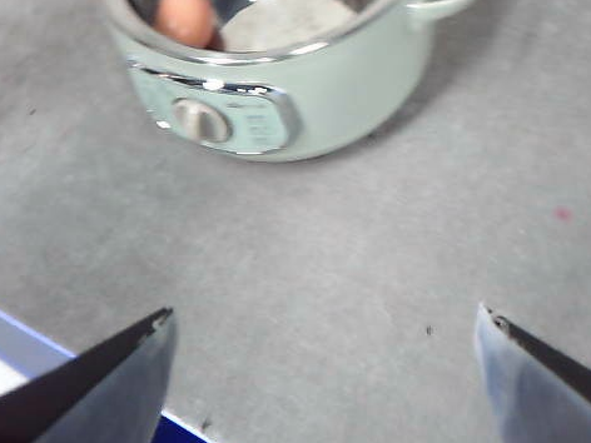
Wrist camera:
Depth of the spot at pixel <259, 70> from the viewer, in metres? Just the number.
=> 0.34
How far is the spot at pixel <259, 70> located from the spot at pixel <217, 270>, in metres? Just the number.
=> 0.16
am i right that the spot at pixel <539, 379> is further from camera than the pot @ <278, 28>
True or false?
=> False
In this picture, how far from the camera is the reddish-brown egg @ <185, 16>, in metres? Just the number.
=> 0.42
